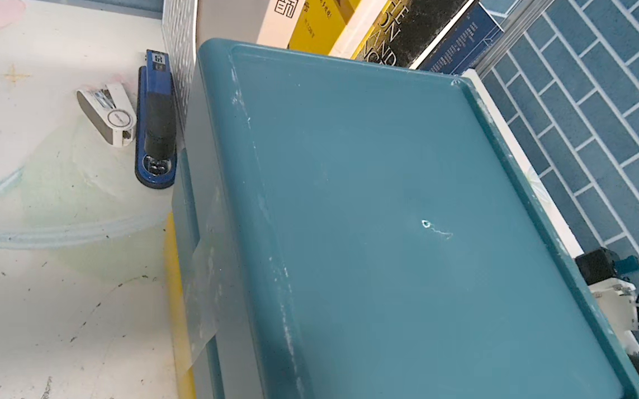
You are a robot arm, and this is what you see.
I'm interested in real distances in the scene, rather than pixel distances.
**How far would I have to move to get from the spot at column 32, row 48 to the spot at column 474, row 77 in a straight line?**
0.762 m

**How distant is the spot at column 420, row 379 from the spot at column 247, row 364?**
0.064 m

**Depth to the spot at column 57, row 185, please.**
0.341 m

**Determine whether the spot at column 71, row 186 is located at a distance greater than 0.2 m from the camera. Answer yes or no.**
yes

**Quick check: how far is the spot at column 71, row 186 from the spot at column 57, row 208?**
0.024 m

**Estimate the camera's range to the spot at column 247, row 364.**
0.134 m

